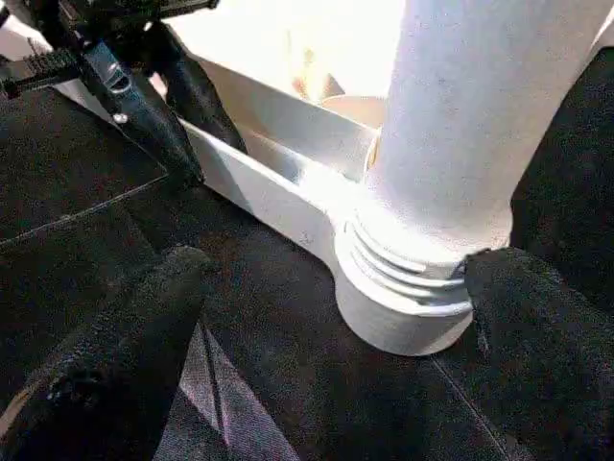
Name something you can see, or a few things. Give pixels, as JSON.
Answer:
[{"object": "corner socket", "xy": [409, 299]}]

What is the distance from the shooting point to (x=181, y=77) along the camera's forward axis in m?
0.221

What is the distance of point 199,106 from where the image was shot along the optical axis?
22.1cm

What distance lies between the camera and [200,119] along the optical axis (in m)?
0.221

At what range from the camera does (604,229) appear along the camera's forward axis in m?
0.224

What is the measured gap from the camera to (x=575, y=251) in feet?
0.703

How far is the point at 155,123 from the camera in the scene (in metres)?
0.185

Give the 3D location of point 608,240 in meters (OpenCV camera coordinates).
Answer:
(0.176, 0.004, 0.218)

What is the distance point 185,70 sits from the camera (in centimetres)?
22.1

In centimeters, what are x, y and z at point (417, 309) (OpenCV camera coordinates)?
(3.8, 2.6, 12.9)

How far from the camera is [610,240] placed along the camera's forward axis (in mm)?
218
